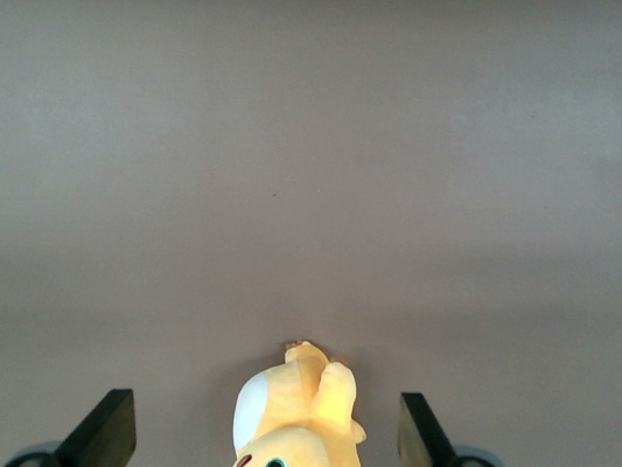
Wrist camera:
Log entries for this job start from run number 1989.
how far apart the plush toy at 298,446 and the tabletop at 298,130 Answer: 0.323 m
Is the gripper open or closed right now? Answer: The gripper is open, with its two fingers spread apart.
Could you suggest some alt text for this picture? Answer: A yellow and white soft toy lies on a plain grey-brown surface between two dark gripper fingers.
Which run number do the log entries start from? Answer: Run number 1989
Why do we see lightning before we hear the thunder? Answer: Light travels much faster than sound, so the flash reaches us first.
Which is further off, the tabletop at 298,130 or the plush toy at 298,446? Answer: the tabletop
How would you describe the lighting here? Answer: Dim and fairly soft
